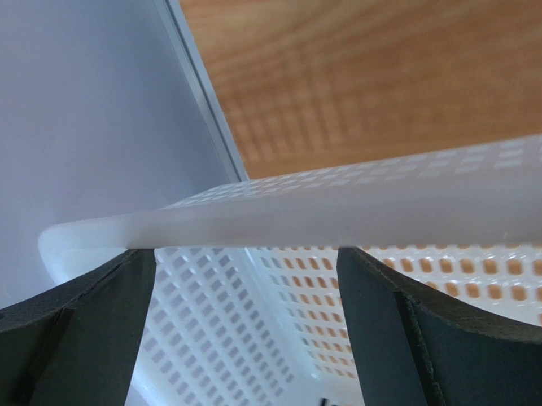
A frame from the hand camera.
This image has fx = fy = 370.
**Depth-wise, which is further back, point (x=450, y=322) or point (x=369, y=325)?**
point (x=369, y=325)

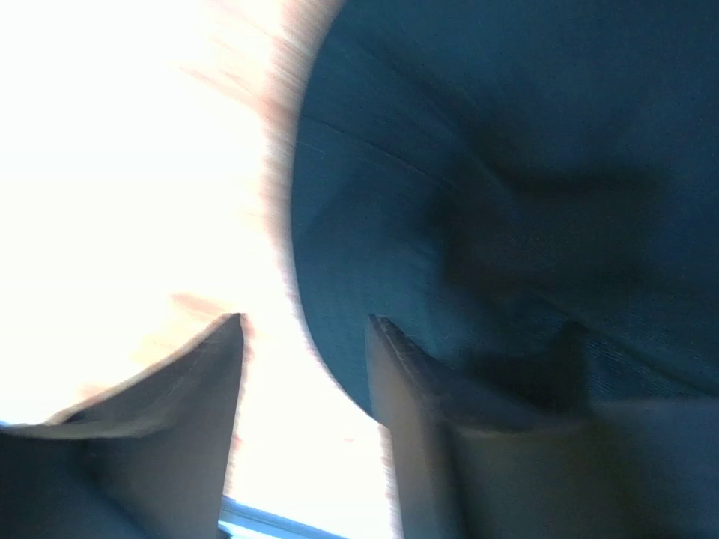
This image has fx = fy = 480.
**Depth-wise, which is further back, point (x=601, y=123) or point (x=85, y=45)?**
point (x=601, y=123)

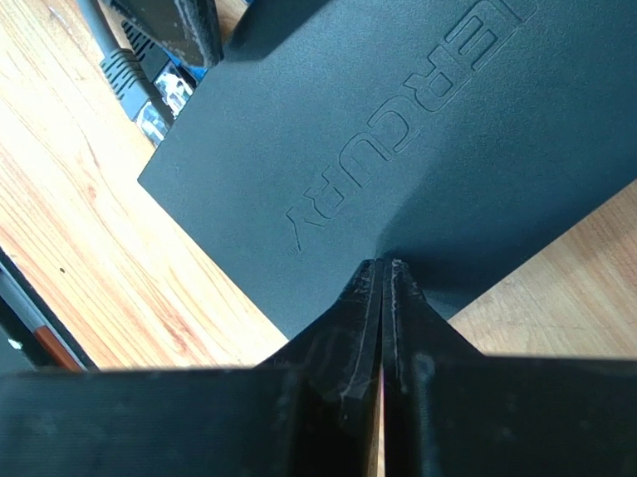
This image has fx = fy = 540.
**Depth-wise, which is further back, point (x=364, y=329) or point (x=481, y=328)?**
point (x=481, y=328)

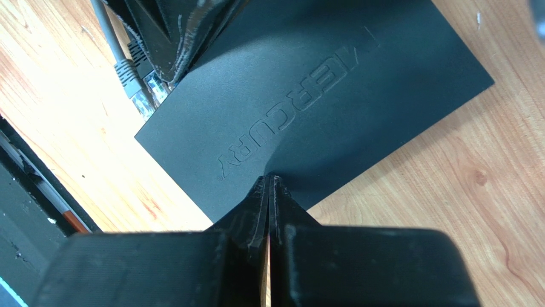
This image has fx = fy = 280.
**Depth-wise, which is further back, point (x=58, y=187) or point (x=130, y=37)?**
point (x=58, y=187)

